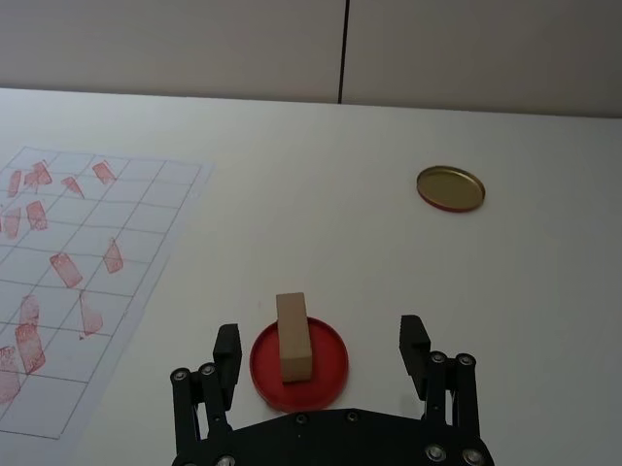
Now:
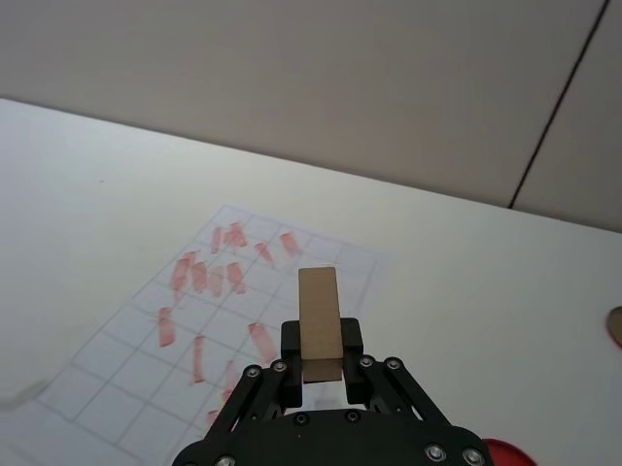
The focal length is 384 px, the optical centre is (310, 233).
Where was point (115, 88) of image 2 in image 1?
out of view
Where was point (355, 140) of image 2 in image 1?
[168, 58]
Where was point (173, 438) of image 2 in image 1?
out of view
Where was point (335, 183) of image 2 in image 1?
[157, 108]
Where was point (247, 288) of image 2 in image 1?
[49, 223]
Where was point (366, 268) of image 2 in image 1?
[186, 180]
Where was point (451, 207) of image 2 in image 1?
[279, 112]
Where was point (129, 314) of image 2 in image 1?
out of view
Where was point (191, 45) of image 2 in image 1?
out of view
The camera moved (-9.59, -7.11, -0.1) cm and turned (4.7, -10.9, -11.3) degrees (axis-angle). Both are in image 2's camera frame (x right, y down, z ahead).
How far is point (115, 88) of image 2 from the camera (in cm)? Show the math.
Same point in image 1: out of view, so can't triangulate
Estimated depth ≈ 55.6 cm
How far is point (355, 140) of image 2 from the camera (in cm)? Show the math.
Same point in image 1: (168, 58)
Lens distortion: small
Corrected for the turn = (168, 58) rotated by (-4.7, 10.9, 11.3) degrees = (280, 85)
Disparity in x = 280 − 355 = -75 px
Pixels from centre = 280 − 310 = -30 px
Depth = (focal length × move right − pixels from centre × move ahead) ÷ disparity = (384 × (-9.59) − (-30) × (-0.1)) ÷ (-75) = (-3682.56 − 3) ÷ (-75) = -3685.56 ÷ (-75) = 49.1 cm
